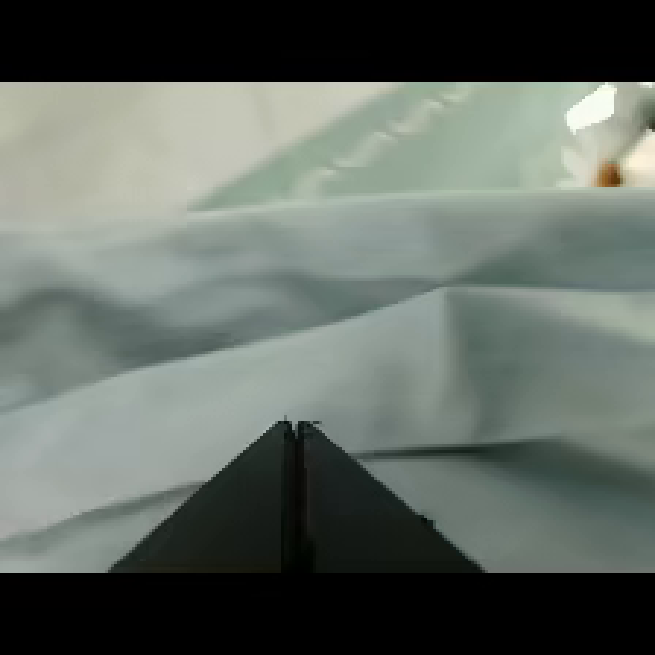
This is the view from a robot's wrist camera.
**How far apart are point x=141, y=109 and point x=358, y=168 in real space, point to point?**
It's about 0.104 metres.

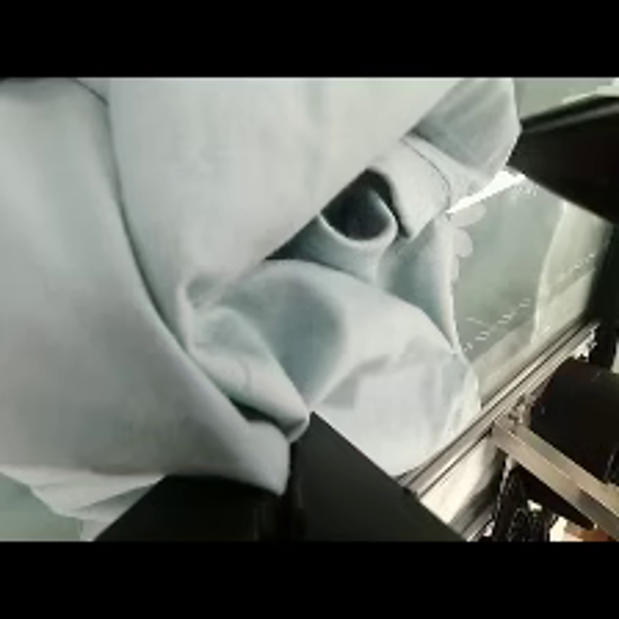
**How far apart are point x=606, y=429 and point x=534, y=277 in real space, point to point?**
It's about 0.122 metres.

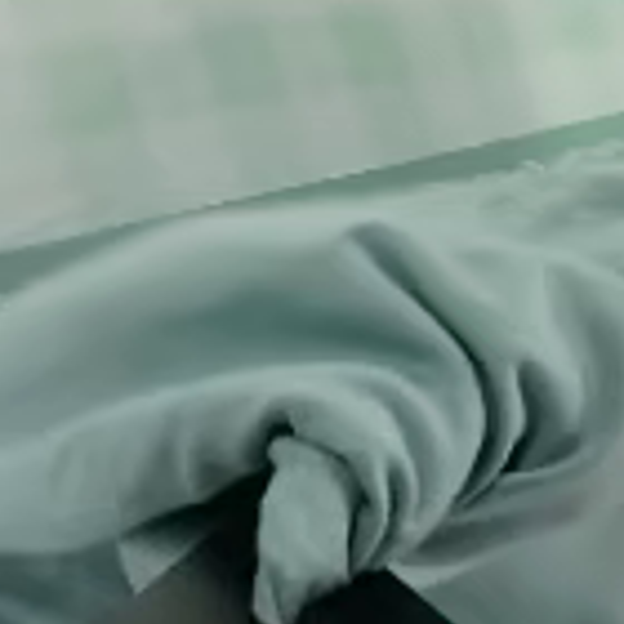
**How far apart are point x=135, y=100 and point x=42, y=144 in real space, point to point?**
It's about 0.045 metres.

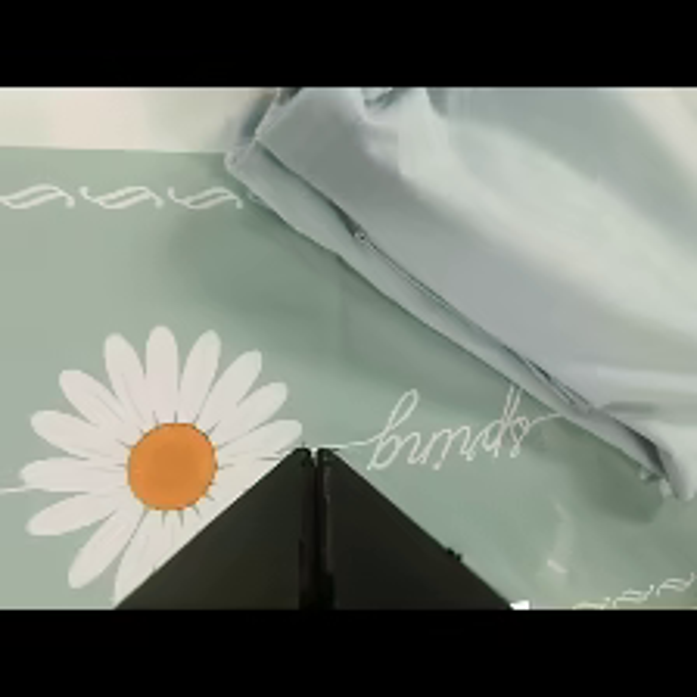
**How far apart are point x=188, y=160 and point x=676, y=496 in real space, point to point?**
It's about 0.334 metres.

